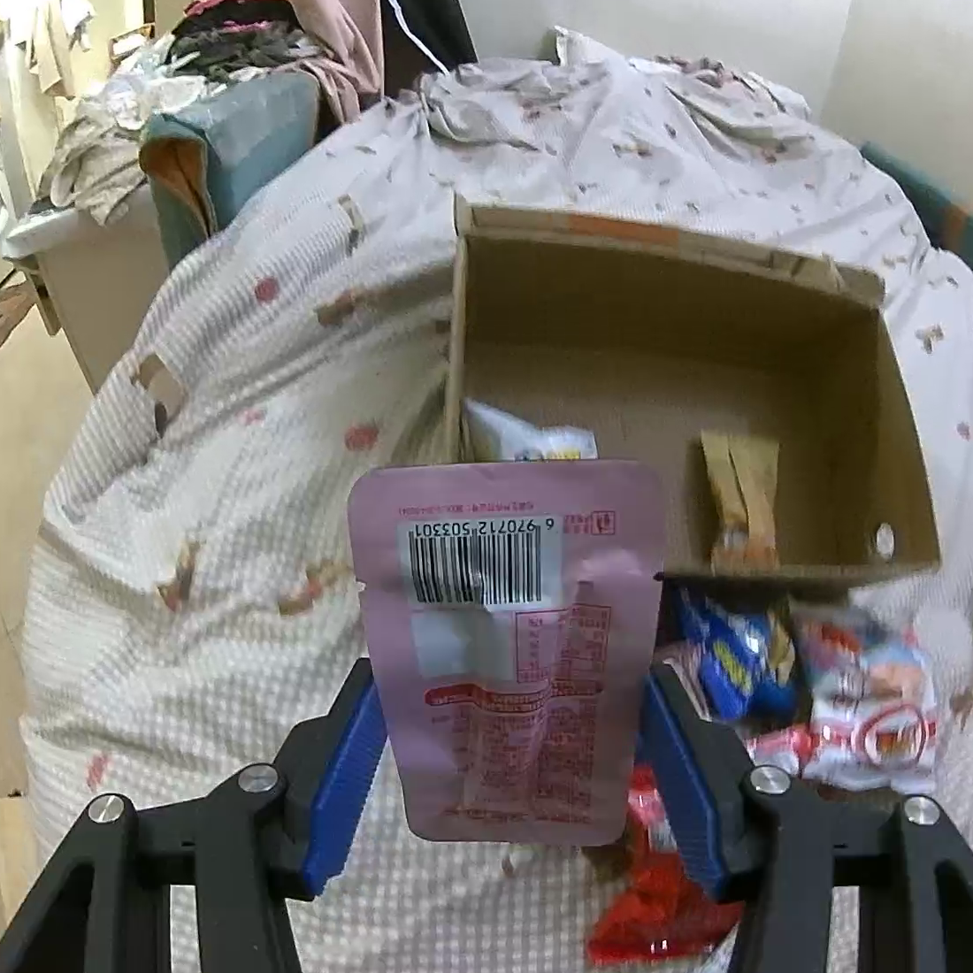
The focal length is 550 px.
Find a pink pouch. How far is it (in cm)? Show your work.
Position in the image: (505, 640)
Opposite edges: (372, 665), (652, 647)
Size in pixels = √((652 − 372)² + (665 − 647)²) = 281 px
True size ≈ 5.6 cm
Depth = focal length × true size ÷ size in pixels = 550 × 5.6 ÷ 281 = 11.0 cm
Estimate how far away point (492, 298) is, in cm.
31.0
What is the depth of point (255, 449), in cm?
33.2
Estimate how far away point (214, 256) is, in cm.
36.4
